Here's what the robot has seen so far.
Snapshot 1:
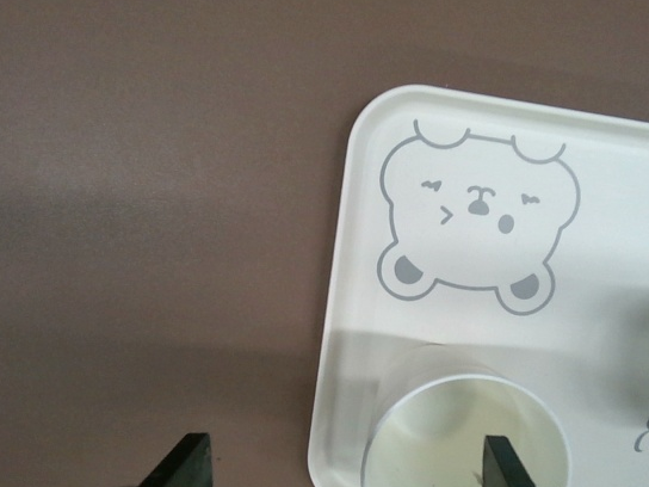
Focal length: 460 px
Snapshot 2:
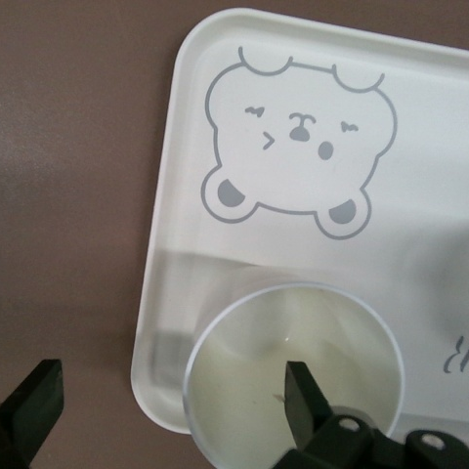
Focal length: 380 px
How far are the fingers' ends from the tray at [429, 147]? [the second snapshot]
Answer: 18.1 centimeters
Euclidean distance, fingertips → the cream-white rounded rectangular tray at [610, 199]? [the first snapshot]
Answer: 18.6 centimeters
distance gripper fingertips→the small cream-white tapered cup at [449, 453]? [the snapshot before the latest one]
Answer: 9.8 centimeters
